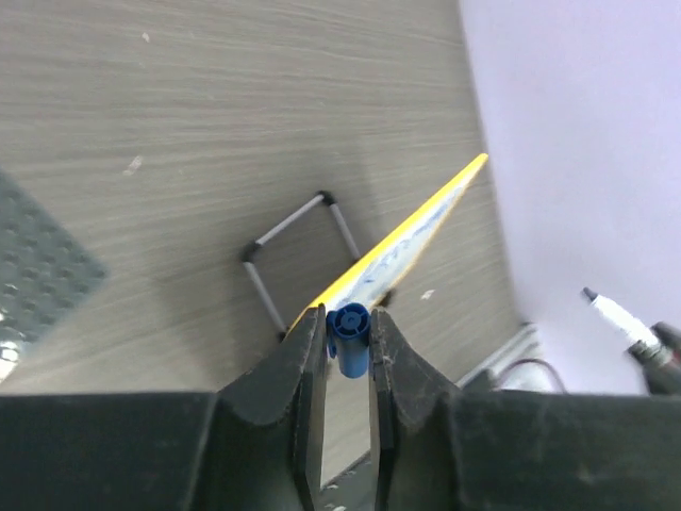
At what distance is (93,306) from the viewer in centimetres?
37.0

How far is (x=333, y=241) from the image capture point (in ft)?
1.849

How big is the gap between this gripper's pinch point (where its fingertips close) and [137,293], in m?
0.302

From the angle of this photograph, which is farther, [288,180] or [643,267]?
[643,267]

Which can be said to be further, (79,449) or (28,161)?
(28,161)

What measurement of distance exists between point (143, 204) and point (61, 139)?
78 mm

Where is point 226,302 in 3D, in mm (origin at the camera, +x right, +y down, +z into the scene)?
(-112, 46, 453)

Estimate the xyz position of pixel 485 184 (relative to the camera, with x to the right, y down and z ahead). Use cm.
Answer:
(27.4, -13.3, 85.8)

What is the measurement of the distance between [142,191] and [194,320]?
0.125 metres

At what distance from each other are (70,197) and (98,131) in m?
0.062

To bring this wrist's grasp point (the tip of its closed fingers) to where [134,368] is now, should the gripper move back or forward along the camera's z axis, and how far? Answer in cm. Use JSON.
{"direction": "forward", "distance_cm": 23.8}

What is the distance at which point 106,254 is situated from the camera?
381 mm

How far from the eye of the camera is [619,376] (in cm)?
82.2

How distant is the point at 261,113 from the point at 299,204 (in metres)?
0.108

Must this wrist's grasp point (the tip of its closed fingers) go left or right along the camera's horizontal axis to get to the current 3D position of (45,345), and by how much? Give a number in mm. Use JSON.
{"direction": "left", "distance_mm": 221}

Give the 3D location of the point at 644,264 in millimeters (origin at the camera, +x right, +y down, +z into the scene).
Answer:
(510, 15, 753)

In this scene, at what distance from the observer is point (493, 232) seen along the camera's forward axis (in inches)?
33.78

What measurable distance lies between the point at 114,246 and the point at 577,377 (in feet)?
2.794

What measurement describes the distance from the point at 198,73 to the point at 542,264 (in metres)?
0.697

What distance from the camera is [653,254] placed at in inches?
29.13

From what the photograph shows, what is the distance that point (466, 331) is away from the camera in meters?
0.760

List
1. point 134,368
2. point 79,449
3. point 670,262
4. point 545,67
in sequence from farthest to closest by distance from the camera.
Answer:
1. point 545,67
2. point 670,262
3. point 134,368
4. point 79,449

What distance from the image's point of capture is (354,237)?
590 mm

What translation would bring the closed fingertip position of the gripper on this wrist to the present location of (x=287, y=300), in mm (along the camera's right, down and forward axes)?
(-59, 31, 357)

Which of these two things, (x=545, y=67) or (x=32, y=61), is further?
(x=545, y=67)

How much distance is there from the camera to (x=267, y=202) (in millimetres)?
501

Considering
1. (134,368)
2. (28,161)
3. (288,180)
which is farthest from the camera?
(288,180)
